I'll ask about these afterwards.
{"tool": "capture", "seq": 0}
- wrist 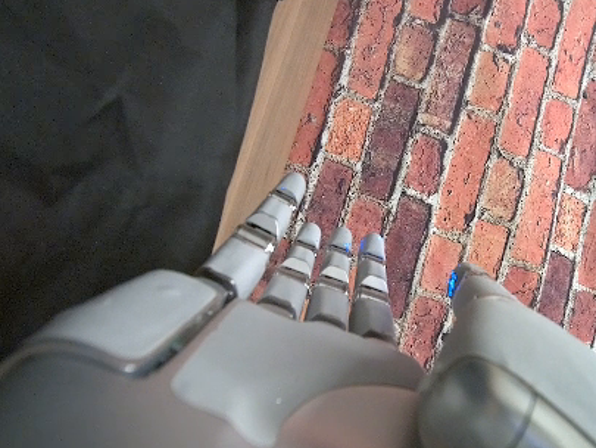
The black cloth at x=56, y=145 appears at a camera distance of 14.2 cm.
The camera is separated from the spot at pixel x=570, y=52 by 51.3 cm.
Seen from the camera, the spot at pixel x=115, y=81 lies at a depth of 16.0 cm.
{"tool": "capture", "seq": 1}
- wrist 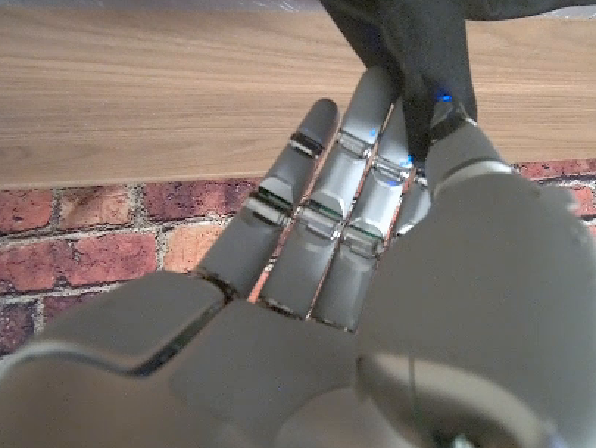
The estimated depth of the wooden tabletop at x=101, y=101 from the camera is 33.6 cm.
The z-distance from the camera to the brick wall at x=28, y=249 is 48.8 cm.
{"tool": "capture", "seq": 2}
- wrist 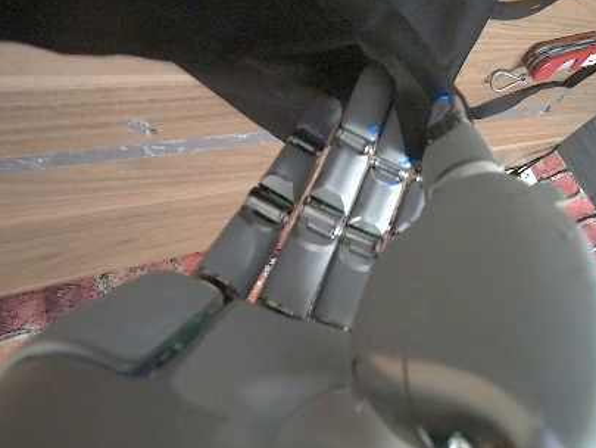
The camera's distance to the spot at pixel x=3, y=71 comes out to 25.1 cm.
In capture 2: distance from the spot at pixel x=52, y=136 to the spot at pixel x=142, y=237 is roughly 19.7 cm
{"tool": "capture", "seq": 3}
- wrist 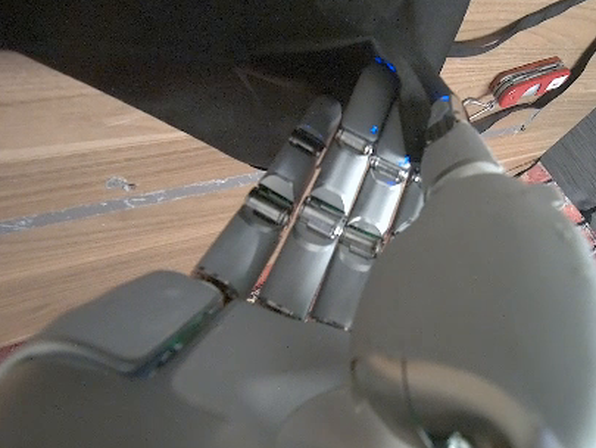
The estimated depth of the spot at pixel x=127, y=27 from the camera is 20.2 cm.
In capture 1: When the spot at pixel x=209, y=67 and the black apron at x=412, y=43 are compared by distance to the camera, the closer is the black apron at x=412, y=43.
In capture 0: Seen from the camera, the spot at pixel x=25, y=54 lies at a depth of 12.5 cm.
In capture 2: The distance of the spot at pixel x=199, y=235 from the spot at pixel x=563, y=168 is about 96.5 cm.
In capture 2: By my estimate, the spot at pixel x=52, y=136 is 30.3 cm from the camera.
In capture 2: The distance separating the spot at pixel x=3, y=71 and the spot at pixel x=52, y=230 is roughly 20.3 cm.
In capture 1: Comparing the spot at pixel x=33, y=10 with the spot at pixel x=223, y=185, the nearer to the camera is the spot at pixel x=33, y=10.
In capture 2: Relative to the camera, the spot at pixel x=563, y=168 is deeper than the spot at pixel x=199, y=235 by 30.0 cm.
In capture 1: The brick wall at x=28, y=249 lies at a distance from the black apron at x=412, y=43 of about 54.2 cm.
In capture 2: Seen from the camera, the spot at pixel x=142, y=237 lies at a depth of 48.3 cm.
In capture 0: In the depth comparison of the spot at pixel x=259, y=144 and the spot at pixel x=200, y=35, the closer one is the spot at pixel x=200, y=35.
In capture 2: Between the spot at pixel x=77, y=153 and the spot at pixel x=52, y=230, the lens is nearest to the spot at pixel x=77, y=153.
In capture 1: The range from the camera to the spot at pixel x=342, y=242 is 11.2 cm.
